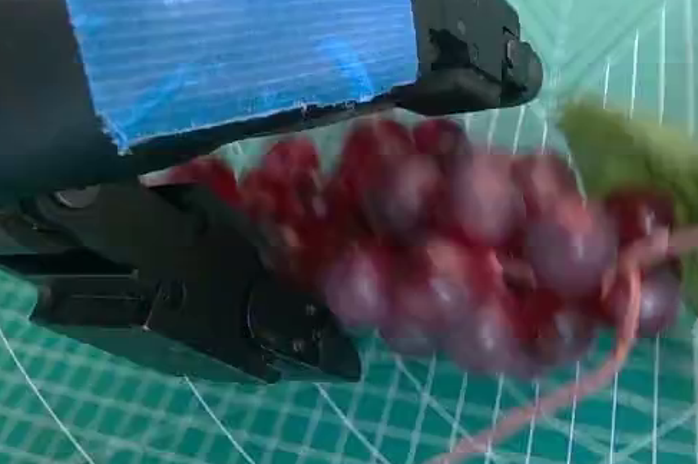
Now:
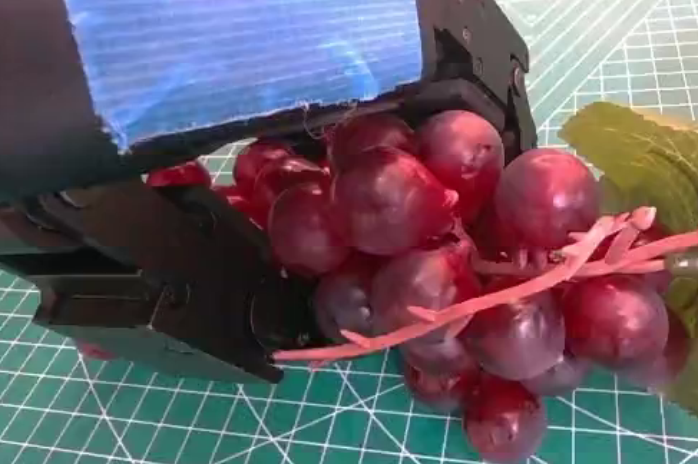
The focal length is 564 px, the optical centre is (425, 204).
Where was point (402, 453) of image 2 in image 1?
[423, 399]
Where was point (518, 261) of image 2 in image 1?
moved
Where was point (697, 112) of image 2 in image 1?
out of view
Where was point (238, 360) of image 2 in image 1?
on the gripper
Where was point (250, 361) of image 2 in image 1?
on the gripper
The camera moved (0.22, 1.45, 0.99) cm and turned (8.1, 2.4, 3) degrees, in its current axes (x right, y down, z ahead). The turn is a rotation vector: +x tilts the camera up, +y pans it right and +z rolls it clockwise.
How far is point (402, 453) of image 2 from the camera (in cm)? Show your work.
Match in image 1: (423, 399)
Lens distortion: small
Corrected for the turn = (423, 399) rotated by (-8.1, -2.4, -3) degrees = (412, 494)
Disparity in y = 494 − 453 = 41 px
Pixels from centre = 494 − 204 = 290 px
Depth = (focal length × move down − pixels from centre × move ahead) / disparity = (564 × 1.45 − 290 × 0.99) / 41 = (817.8 − 287.1) / 41 = 530.7 / 41 = 12.9 cm
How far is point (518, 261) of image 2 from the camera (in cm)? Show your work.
Match in image 1: it moved, so can't triangulate
Depth by eye ≈ 9.0 cm
